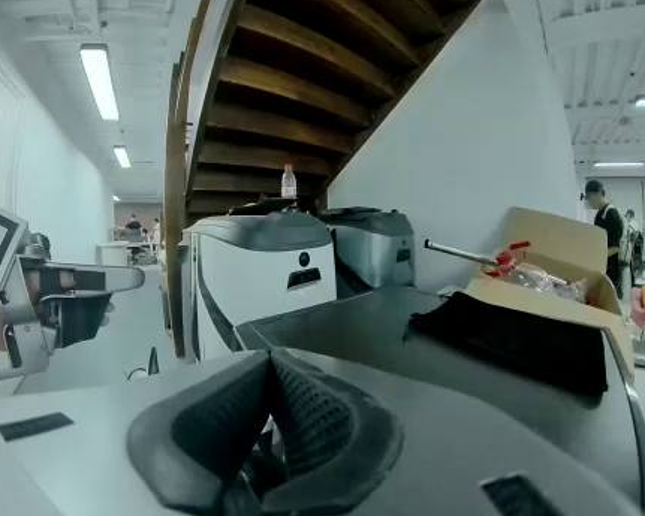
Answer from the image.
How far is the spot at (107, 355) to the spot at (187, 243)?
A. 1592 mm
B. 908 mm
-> A
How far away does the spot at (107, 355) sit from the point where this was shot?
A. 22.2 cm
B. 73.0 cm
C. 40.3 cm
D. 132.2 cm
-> D
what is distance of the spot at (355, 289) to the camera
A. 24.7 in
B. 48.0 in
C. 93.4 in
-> B
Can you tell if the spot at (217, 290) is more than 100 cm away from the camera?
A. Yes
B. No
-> B
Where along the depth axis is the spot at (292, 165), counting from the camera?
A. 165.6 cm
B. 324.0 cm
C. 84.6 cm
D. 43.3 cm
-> A
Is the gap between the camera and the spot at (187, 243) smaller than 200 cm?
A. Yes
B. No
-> A
